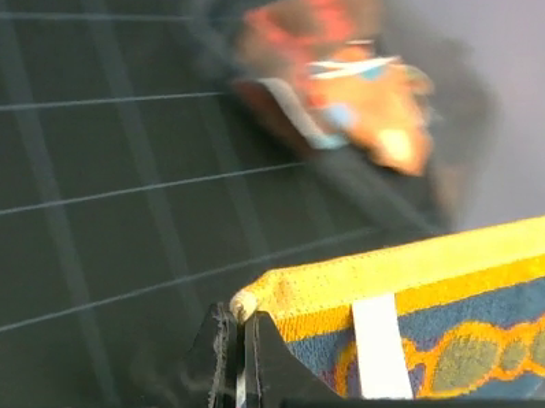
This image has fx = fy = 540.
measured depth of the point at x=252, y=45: 679 mm
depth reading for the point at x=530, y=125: 795 mm
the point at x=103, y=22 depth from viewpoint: 635 mm
